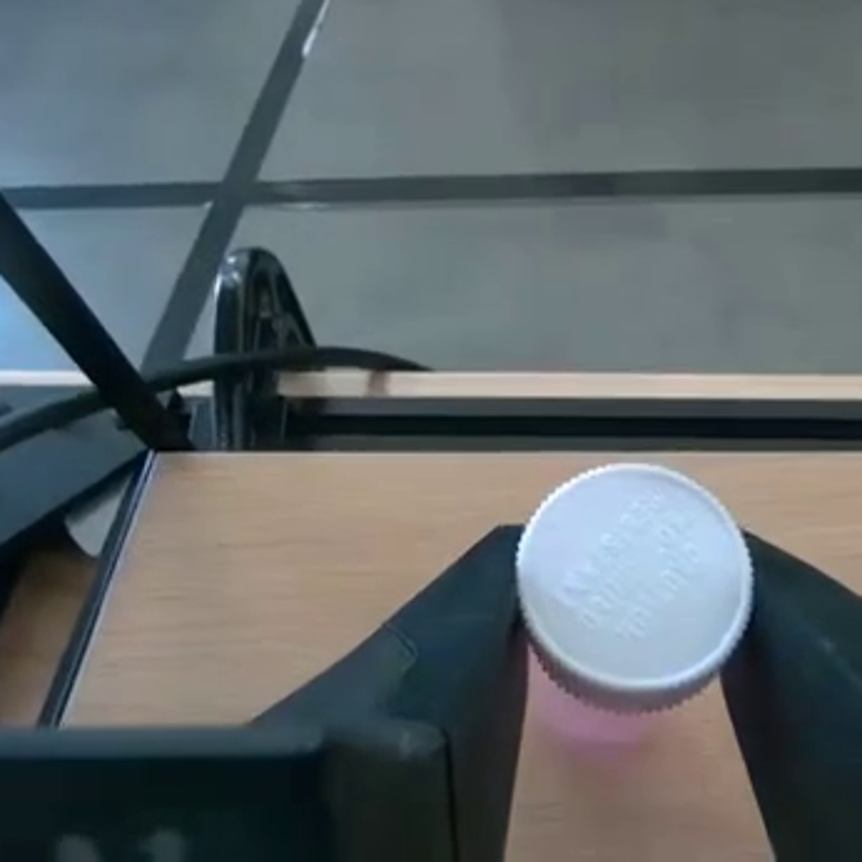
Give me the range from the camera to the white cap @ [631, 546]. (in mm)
90

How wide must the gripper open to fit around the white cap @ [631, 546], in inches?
1

